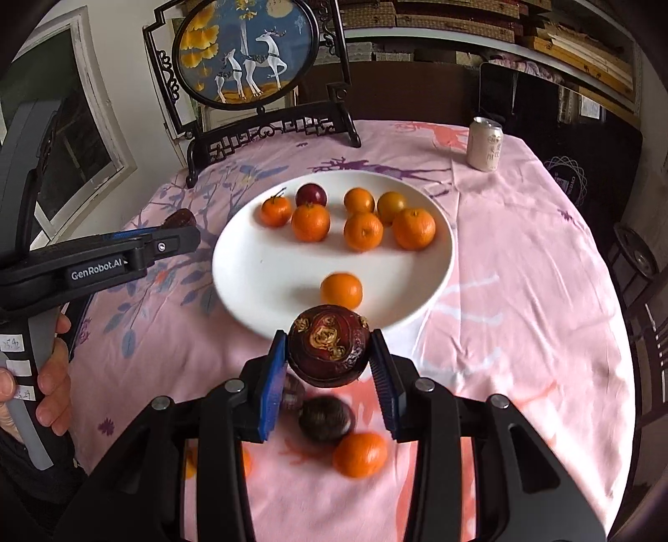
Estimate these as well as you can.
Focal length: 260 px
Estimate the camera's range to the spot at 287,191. 338mm
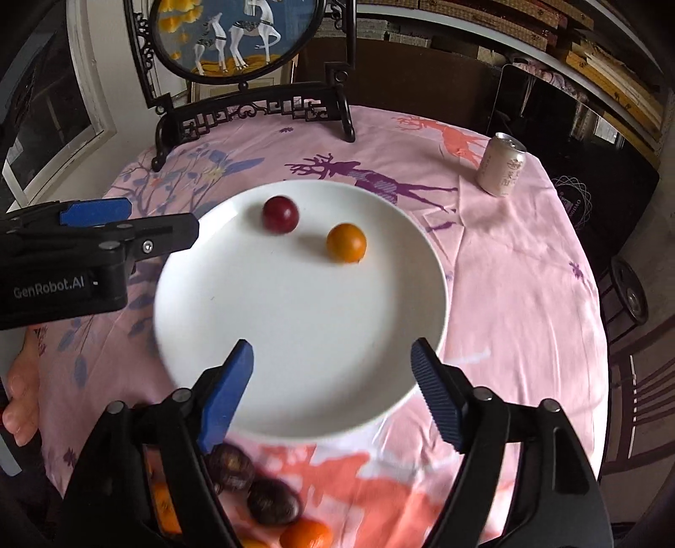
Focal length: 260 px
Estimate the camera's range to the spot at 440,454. 154mm
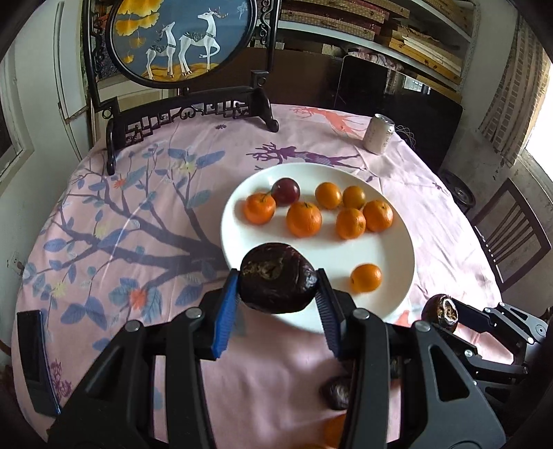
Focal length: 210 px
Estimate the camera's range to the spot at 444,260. 273mm
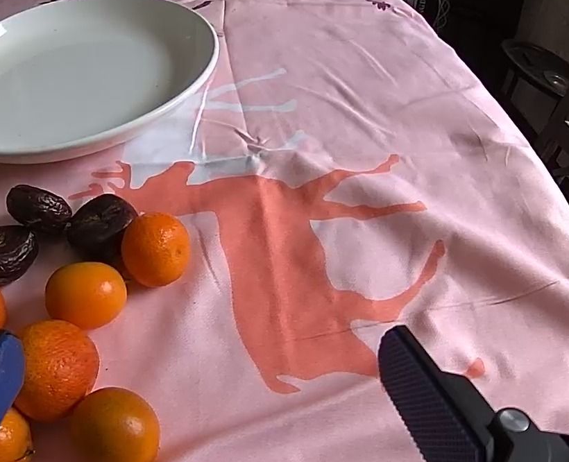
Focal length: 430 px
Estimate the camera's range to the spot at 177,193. 258mm
